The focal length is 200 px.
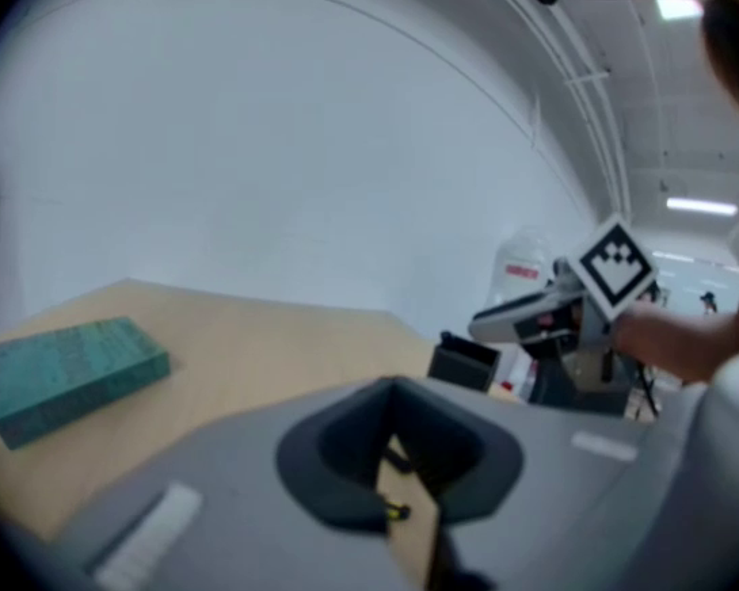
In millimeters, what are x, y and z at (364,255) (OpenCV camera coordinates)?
(-22, -152, 769)

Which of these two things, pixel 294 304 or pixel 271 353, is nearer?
pixel 271 353

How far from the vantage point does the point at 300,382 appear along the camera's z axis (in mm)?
314

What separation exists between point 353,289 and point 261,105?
0.74 meters

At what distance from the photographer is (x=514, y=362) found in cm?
93.9

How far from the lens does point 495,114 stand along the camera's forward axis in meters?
0.83

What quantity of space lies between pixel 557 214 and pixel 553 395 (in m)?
1.75

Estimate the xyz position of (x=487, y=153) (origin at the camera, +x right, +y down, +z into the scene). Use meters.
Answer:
(0.653, -0.795, 0.876)

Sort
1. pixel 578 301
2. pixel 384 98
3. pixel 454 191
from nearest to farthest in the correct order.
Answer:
1. pixel 578 301
2. pixel 384 98
3. pixel 454 191

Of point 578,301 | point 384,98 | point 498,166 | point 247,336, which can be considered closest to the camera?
point 578,301

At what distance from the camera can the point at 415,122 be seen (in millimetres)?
689

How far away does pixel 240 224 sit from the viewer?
1.914 feet

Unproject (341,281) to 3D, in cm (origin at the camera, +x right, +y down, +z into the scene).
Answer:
(-10.7, -5.3, 76.2)

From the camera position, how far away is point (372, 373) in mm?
381

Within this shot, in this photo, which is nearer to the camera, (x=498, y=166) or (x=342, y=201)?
(x=342, y=201)

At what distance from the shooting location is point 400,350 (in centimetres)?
51.0

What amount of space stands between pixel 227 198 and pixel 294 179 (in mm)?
228

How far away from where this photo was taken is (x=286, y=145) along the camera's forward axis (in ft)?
1.84

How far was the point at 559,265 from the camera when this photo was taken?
0.17 metres

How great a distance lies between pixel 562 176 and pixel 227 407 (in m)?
2.66

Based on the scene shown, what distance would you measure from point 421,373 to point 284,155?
2.476 feet

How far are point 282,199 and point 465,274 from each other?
0.92 meters
